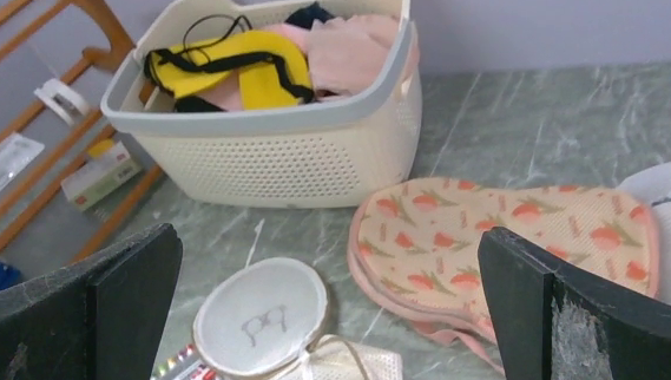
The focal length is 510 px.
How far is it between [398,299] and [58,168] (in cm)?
62.1

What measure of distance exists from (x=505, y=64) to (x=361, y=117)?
34.0 centimetres

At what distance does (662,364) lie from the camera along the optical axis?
0.204 ft

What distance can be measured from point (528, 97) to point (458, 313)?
13.75 inches

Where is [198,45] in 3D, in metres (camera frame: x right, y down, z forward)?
(-0.195, -0.206, 0.727)

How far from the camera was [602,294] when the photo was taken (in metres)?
0.089

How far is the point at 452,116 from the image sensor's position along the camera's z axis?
72.5 centimetres

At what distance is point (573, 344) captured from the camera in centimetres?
8.7

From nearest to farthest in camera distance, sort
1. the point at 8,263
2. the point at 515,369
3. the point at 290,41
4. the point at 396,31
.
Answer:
1. the point at 515,369
2. the point at 396,31
3. the point at 290,41
4. the point at 8,263

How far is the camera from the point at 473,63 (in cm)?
75.8

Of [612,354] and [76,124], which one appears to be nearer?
[612,354]

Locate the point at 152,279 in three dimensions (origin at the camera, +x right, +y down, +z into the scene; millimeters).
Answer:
(-46, 22, 131)

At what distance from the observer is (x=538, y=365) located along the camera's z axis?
0.103 m

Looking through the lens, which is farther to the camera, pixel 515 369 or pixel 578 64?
pixel 578 64

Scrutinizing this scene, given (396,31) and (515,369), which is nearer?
(515,369)

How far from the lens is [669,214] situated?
0.481 m

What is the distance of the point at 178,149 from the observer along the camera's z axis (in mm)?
635

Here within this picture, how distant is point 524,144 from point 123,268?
2.036 ft

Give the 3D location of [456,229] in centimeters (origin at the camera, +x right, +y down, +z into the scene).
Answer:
(13.9, 4.5, 58.4)

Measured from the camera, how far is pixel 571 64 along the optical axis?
28.33 inches

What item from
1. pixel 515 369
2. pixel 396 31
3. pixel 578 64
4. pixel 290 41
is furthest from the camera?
pixel 578 64

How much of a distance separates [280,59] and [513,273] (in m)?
0.579

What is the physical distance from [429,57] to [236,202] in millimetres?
360
